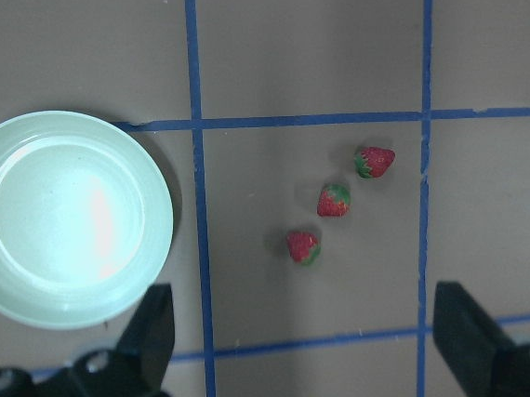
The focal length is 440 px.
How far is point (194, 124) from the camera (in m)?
0.42
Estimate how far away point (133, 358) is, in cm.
10.8
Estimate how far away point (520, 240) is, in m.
0.50
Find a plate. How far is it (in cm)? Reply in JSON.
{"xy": [71, 210], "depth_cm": 41.1}
